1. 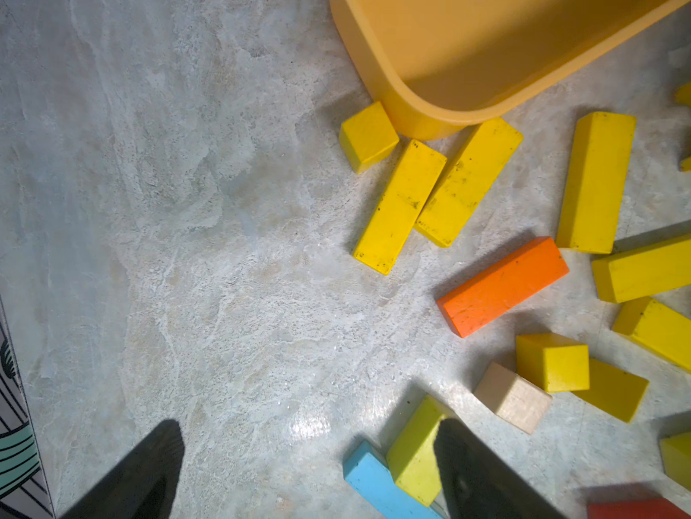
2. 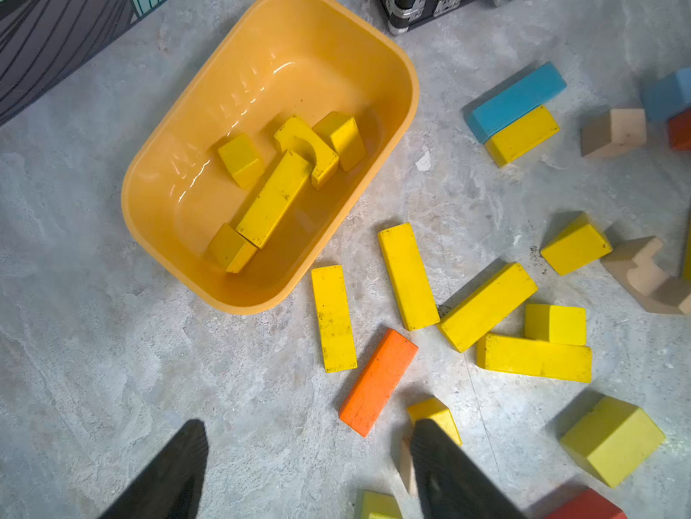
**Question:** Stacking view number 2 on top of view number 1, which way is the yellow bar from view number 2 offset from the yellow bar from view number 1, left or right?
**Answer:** Left.

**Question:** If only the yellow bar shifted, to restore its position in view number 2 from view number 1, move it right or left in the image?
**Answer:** Left.

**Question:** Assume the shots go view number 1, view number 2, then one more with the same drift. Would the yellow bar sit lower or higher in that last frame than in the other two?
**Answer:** Lower.

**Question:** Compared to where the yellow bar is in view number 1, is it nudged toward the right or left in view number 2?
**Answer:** Left.

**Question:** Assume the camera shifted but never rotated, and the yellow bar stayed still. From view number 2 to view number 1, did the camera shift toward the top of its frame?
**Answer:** No.

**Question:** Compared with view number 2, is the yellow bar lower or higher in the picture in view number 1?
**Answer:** Higher.

